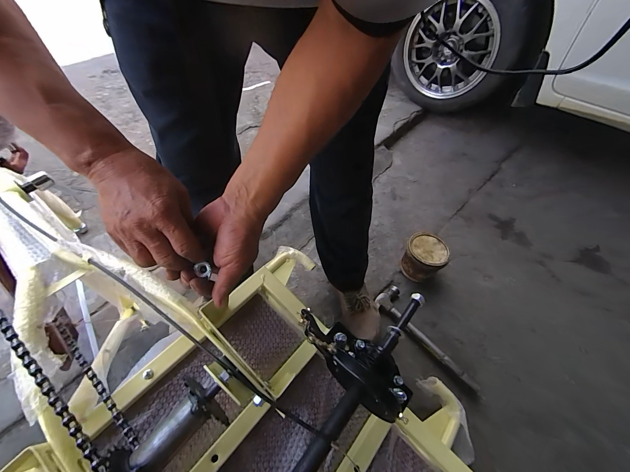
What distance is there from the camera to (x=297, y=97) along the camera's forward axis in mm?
248

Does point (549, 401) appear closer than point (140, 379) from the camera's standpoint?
No

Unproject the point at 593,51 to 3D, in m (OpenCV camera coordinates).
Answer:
(0.872, -0.578, 0.839)

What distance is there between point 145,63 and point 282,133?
0.825 feet

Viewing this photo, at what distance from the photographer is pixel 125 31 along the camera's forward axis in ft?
1.122

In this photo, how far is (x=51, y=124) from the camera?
23.7cm

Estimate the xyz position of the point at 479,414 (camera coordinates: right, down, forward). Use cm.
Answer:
(39.1, 42.6, 63.8)

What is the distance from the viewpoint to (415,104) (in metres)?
1.411

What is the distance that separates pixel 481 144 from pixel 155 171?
4.778ft

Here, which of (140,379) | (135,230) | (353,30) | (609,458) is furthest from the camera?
(609,458)

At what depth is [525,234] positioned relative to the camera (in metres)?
1.029

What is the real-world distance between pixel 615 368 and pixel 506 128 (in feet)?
3.245

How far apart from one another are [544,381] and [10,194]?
1.180 m

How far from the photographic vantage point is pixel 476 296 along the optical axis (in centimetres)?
81.5

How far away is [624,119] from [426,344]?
1.274 meters

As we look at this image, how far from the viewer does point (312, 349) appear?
431 millimetres

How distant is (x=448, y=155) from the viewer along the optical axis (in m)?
1.275

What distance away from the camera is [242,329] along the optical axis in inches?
17.62

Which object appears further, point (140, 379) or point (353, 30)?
point (140, 379)

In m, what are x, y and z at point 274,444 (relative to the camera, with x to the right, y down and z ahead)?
(-0.058, 0.300, 0.385)

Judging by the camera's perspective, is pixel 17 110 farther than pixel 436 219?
No

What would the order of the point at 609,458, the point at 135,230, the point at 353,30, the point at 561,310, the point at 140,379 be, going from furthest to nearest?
the point at 561,310 → the point at 609,458 → the point at 140,379 → the point at 135,230 → the point at 353,30

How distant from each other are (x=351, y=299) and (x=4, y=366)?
0.836 meters
